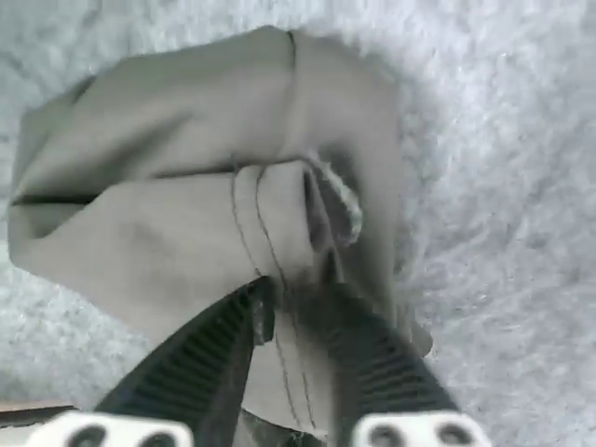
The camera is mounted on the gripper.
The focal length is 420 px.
How long would a straight line from point (294,26) to the olive shirt @ (185,185) be? 69 mm.
How long would a straight line from point (539,64) to point (496,75) be? 16 mm.
How long would a straight line from point (167,429) to point (38,395) be? 200 mm.
How long would a straight line from point (175,155) to point (469,69) be? 113 mm.
Nearer to camera: point (167,429), or the olive shirt @ (185,185)? Point (167,429).
checking depth order, point (294,26) or point (38,395) nearer the camera? Point (294,26).
What's the depth to point (175,155)? 147 mm.
Depth estimate for point (539,64), please. 158 mm.
